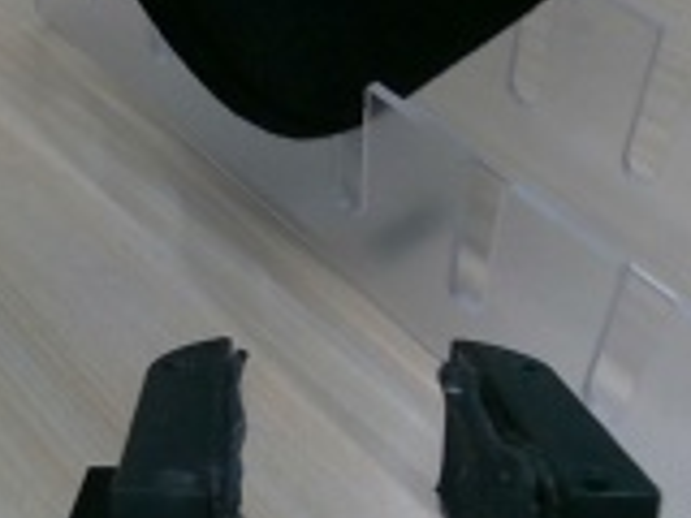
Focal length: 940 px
Operator: I wonder if the spot at (654, 123) is further away from the camera than the spot at (244, 179).
Robot: no
Operator: quick q: the spot at (585, 252) farther from cam than the spot at (101, 295)?
Robot: no
Operator: What is the distance between the camera and the spot at (235, 19) in inches? Reply in plain English.
Robot: Roughly 7.2 inches.
Operator: Is the spot at (213, 489) further away from the camera than the spot at (166, 222)?
Robot: no
